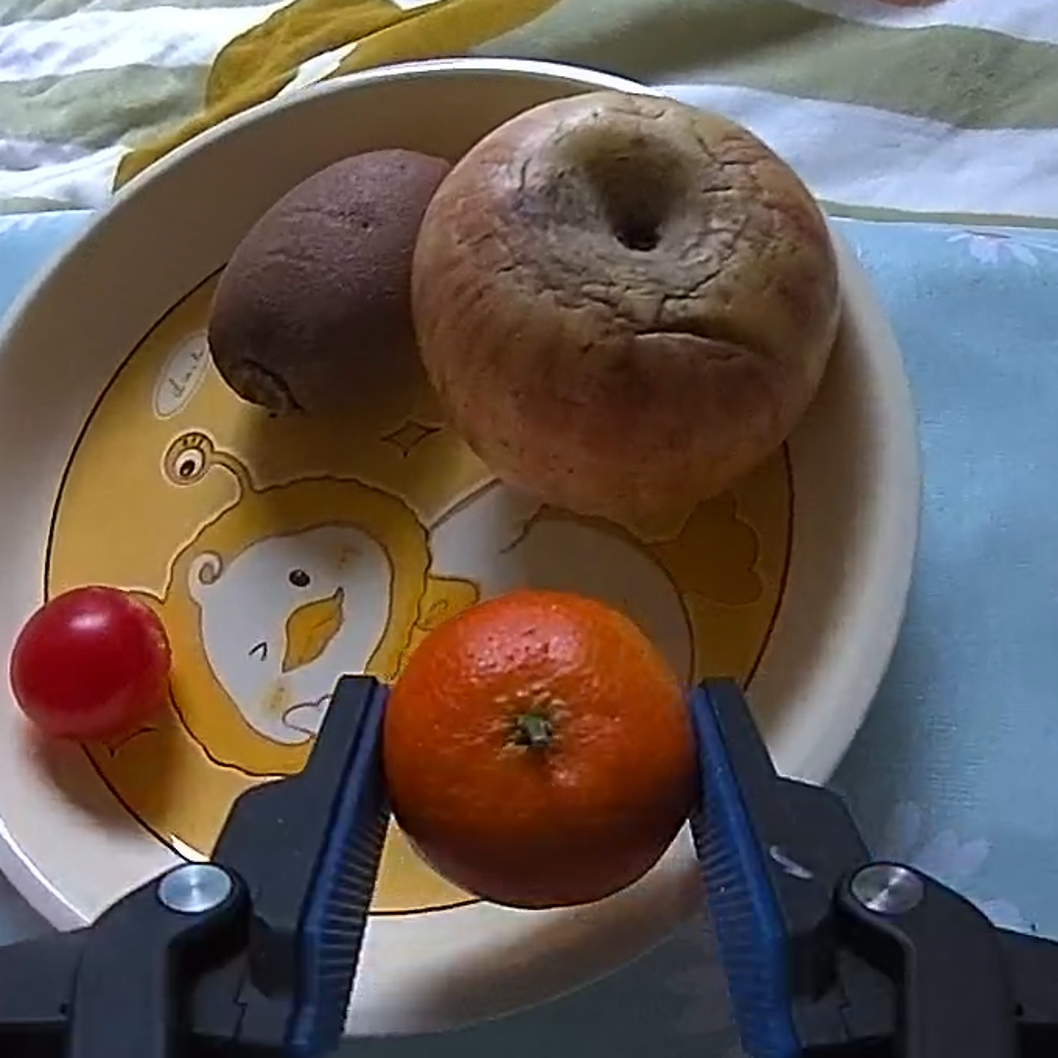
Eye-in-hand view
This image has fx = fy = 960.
**Question:** To make the brown apple at 626,277's bounding box enclose the red tomato at 91,665 as well, do you extend it on the left or right side?
**Answer:** left

**Question:** Suppose a gap were cut just big enough for the red tomato at 91,665 to drop through. Could the brown apple at 626,277 be dropped through it?
**Answer:** no

**Question:** Scanning the picture left to right like English text, which would you reach first, the red tomato at 91,665 or the brown apple at 626,277?
**Answer:** the red tomato

**Question:** Would you need to add to the bowl at 297,553's x-coordinate to reach the centre's x?
**Answer:** yes

**Question:** Scanning the photo from top to bottom, do you reach the red tomato at 91,665 before the brown apple at 626,277?
**Answer:** no

